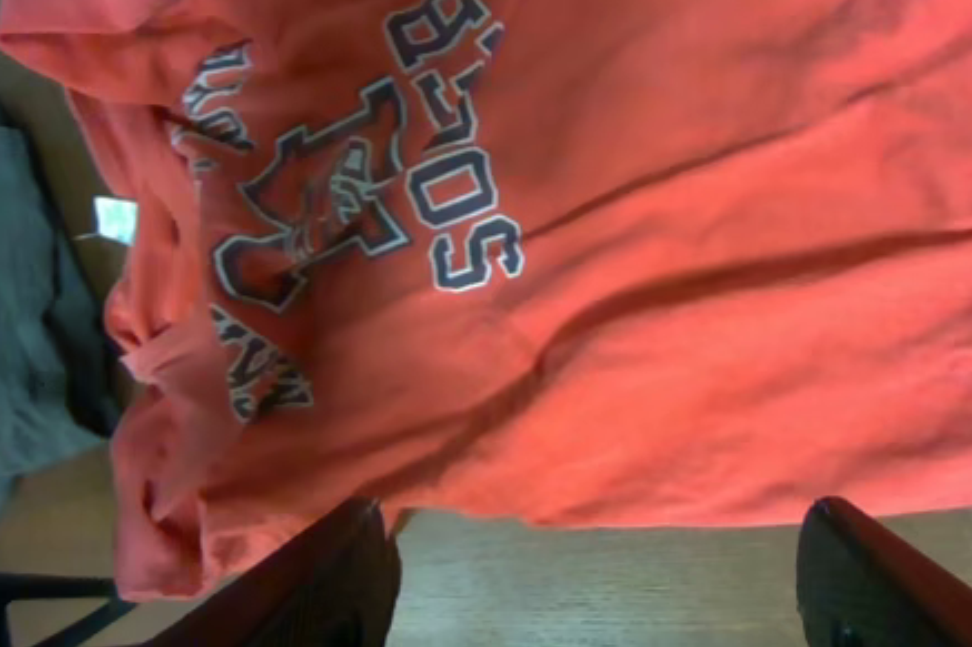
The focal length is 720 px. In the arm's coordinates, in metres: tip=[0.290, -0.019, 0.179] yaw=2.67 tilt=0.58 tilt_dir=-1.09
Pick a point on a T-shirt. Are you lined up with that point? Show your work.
T-shirt: at (715, 196)
Going straight down, the gripper lands at: (839, 323)
Gap right in the image: about -0.048 m
Gap up in the image: about 0.045 m
Image right, in the arm's axes = (cos(yaw), sin(yaw)) = (cos(2.67), sin(2.67)) = (-0.891, 0.454)
Image up, in the arm's axes = (-sin(yaw), cos(yaw)) = (-0.454, -0.891)
Move = gap right * image right + gap up * image up = -0.048 * (-0.891, 0.454) + 0.045 * (-0.454, -0.891) = (0.022, -0.062) m
Goal = tip + move = (0.290, -0.019) + (0.022, -0.062) = (0.312, -0.081) m
Distance to move = sqrt(0.022^2 + (-0.062)^2) = 0.066 m
Lined up (within 0.02 m)? 0.066 >= 0.02, so no
